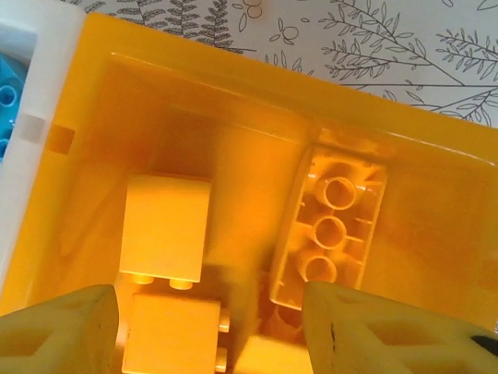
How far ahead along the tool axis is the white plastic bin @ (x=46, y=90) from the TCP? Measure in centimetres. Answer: 2.5 centimetres
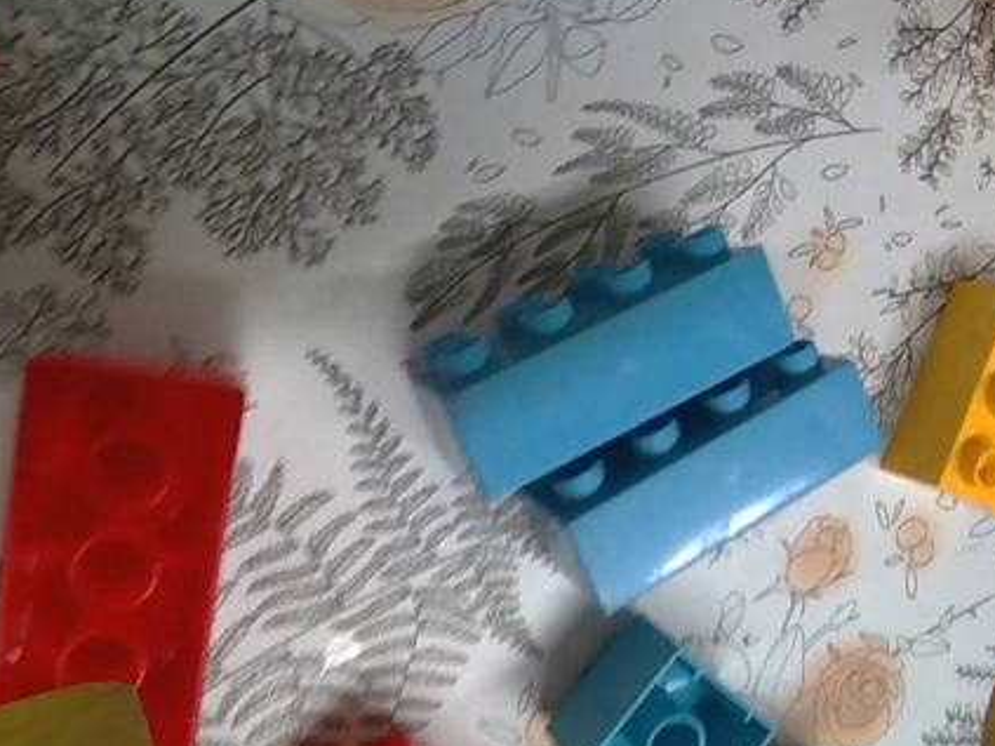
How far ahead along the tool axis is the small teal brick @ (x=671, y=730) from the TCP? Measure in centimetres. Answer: 6.7 centimetres
